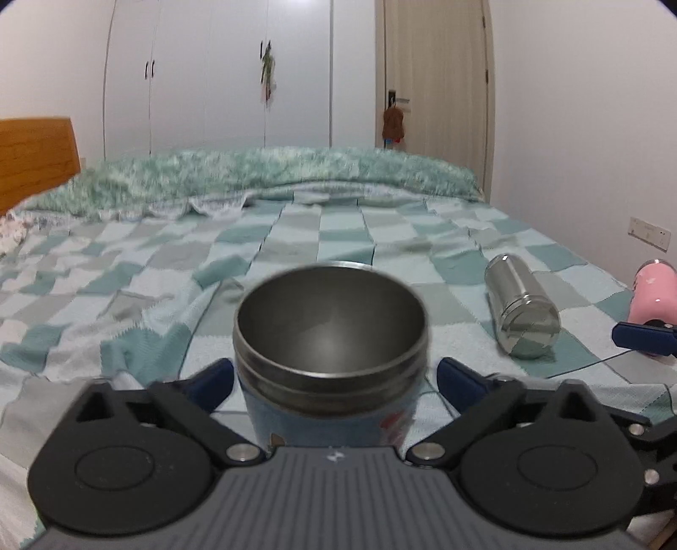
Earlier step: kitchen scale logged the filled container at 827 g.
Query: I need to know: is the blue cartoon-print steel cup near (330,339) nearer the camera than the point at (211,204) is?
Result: Yes
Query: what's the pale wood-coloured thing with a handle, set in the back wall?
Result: a door
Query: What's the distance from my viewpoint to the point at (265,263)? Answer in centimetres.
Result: 47.3
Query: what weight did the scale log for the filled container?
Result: 827 g
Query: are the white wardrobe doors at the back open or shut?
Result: The wardrobe doors are shut.
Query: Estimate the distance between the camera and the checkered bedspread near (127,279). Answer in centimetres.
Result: 40.9
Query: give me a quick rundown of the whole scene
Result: It's a bedroom with a bed covered in a teal, grey and white checked spread, with white wardrobes and a door behind it. A steel-rimmed container is between the black gripper fingers, with a silver cylinder lying on the bed and a pink object at the right edge.
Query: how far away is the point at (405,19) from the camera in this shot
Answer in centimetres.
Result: 162.7
